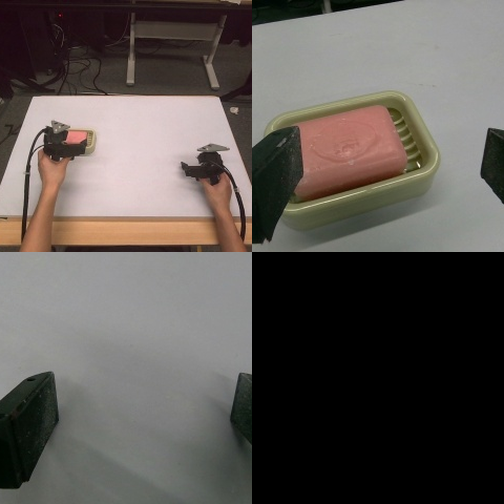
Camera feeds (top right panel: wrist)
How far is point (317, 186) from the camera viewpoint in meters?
0.145

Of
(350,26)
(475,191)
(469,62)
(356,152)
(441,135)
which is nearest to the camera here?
(356,152)

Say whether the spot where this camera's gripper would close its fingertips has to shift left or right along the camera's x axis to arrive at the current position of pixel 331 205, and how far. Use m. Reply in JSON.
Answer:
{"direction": "left", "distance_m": 0.035}

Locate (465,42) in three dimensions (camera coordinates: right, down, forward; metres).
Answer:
(0.113, -0.108, 0.298)

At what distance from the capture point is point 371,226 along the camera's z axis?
0.165m

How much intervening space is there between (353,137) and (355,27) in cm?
20.6

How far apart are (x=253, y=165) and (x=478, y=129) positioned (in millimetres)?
202

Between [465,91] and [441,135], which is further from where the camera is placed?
[465,91]

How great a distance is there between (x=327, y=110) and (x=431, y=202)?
0.109 m

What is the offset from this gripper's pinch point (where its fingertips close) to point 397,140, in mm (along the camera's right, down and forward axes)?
(8, 2, 46)

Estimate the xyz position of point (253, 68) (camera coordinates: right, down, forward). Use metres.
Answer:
(-0.142, -0.065, 0.254)

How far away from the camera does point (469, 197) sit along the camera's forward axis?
18.1cm

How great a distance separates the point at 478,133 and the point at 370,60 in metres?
0.144

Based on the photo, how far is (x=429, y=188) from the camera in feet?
0.602

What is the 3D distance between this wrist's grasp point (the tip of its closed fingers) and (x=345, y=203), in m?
0.059

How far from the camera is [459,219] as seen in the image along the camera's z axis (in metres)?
0.171

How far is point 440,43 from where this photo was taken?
0.294m

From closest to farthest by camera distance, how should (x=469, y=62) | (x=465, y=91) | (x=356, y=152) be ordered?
(x=356, y=152) < (x=465, y=91) < (x=469, y=62)

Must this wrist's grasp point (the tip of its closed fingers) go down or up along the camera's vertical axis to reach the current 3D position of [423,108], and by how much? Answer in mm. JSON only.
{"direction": "up", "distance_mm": 25}

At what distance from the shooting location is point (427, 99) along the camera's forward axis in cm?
23.8

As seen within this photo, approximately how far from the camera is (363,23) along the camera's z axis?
313mm

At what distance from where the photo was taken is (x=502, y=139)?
0.085 meters

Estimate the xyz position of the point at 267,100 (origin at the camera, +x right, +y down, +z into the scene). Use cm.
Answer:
(-11.3, -2.6, 22.8)

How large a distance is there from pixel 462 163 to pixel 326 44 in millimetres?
211

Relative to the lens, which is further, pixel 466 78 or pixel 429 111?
pixel 466 78

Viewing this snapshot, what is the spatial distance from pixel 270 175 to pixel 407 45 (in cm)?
25.9

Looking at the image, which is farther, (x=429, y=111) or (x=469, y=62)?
(x=469, y=62)
